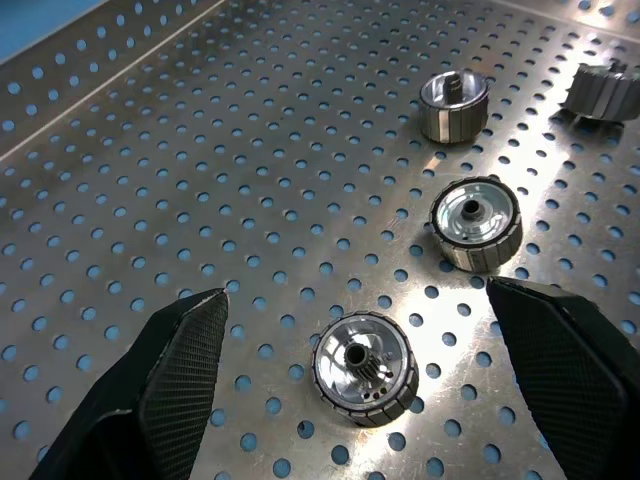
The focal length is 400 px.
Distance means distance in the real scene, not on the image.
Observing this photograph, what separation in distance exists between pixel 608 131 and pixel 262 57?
0.223 meters

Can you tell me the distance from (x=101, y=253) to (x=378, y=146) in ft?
0.525

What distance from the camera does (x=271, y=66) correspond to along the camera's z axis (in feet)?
0.876

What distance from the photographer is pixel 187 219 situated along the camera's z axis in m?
0.210

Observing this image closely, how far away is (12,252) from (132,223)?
0.063m

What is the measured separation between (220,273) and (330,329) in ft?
0.210

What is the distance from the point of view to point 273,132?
23.6cm

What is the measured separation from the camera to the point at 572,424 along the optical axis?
70mm

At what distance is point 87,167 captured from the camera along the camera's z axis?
0.231m

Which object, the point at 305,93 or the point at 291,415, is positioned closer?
the point at 291,415

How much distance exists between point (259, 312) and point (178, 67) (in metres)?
0.194

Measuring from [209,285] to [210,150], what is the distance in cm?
8.8

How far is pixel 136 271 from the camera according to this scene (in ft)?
0.635

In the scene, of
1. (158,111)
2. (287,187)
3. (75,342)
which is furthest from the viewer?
(158,111)

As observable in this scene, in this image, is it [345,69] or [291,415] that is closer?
[291,415]

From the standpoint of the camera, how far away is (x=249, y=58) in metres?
0.273

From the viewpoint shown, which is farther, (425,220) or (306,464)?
(425,220)

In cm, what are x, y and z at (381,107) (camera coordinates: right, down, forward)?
(3.7, -8.4, 24.3)

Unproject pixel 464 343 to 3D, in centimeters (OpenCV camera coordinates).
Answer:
(6.1, 4.3, 16.8)

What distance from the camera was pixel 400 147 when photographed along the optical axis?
22.4 cm

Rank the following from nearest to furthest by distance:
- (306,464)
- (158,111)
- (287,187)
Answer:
(306,464)
(287,187)
(158,111)

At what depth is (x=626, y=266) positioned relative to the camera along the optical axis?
0.593 feet

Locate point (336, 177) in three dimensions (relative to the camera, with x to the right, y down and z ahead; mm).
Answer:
(8, -36, 215)
